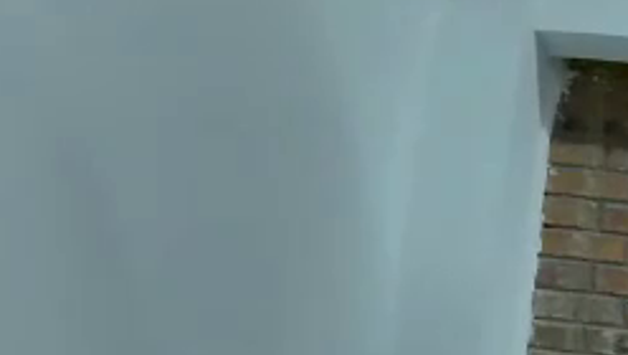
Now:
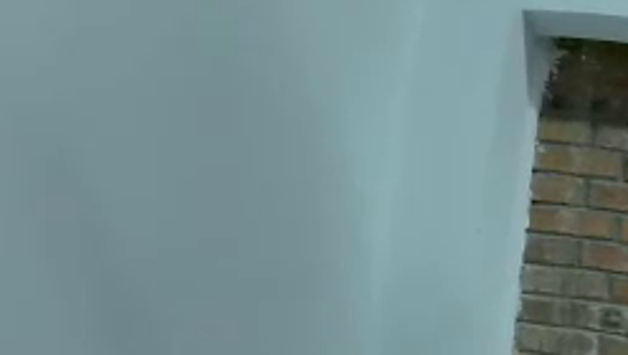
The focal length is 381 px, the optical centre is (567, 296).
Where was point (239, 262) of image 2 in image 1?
[246, 293]
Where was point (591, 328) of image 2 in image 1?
[604, 354]
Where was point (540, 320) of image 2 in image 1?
[553, 346]
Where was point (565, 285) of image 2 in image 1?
[578, 310]
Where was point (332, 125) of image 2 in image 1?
[343, 149]
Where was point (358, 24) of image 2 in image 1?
[369, 44]
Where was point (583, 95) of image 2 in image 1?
[596, 117]
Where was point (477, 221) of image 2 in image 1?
[490, 248]
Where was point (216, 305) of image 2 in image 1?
[222, 339]
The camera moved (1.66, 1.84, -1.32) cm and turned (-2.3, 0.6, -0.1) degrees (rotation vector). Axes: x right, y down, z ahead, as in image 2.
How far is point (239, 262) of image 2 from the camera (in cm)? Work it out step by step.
In image 1: (246, 293)
Lens distortion: too large to triangulate
Estimated depth ≈ 30.8 cm
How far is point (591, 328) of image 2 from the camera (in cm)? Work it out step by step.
In image 1: (604, 354)
Lens distortion: small
With the camera's turn undone = (604, 354) rotated by (2.3, -0.6, 0.1) degrees = (600, 338)
Parallax in y = 338 - 328 = 10 px
Pixels from centre = 338 - 296 = 42 px
Depth = (focal length · move down - pixels from centre · move ahead) / parallax = (381 · 1.84 - 42 · (-1.32)) / 10 = (701.04 - (-55.44)) / 10 = 756.48 / 10 = 75.6 cm
